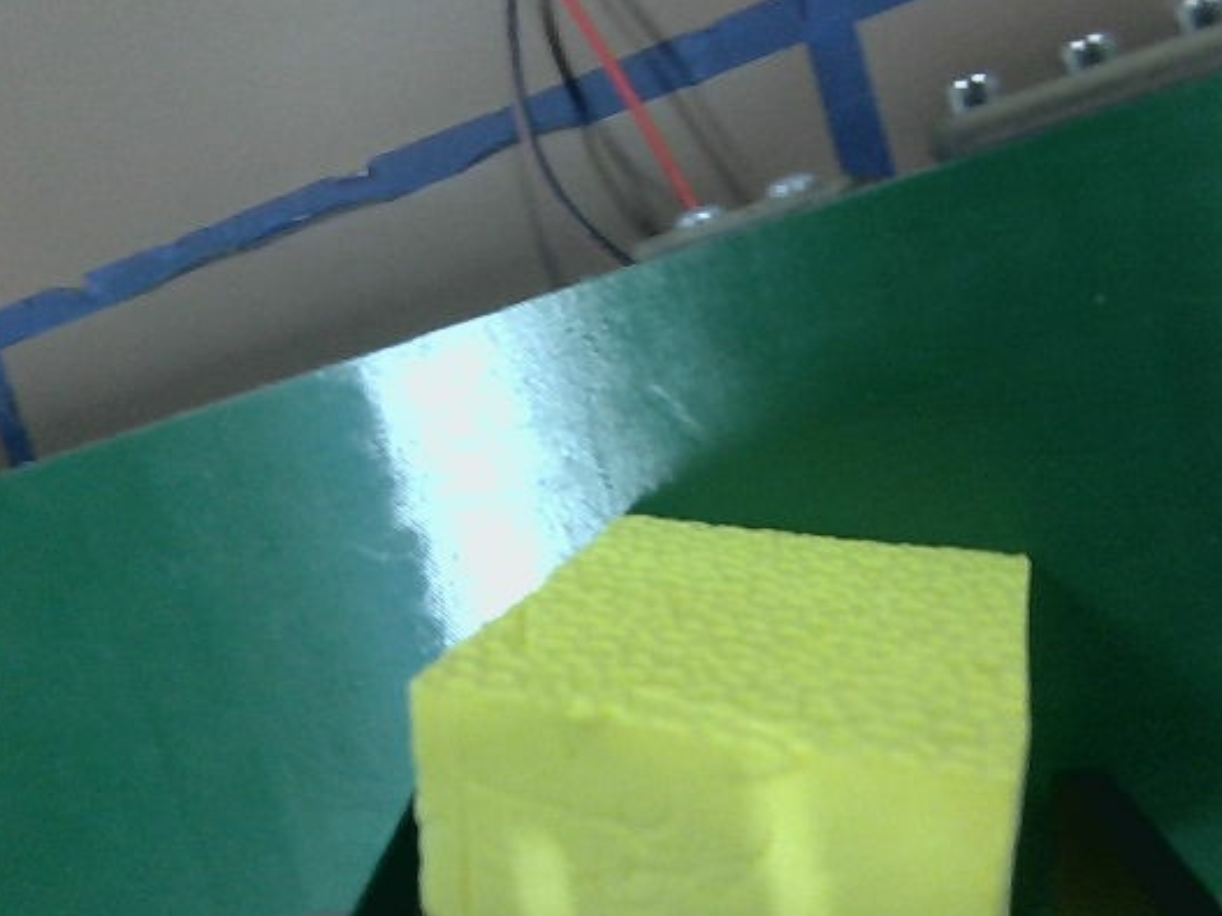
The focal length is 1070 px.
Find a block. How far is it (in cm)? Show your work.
Location: (731, 747)
Opposite edges: (413, 747), (1028, 747)
Apparent size = 1028 - 413 = 615 px
Real size: about 6.3 cm
Distance from the camera = focal length * real size / apparent size = 1070 * 6.3 / 615 = 11.0 cm
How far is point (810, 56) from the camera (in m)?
0.204
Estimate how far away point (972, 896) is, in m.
0.103
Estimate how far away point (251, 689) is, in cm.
18.8
